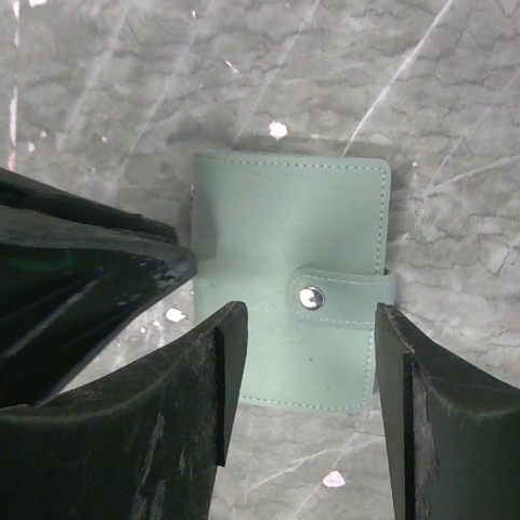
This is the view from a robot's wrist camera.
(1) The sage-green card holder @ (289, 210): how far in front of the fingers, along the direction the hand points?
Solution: I'd say 0.051m.
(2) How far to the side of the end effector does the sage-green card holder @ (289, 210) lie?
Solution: For the sage-green card holder @ (289, 210): 0.010m to the left.
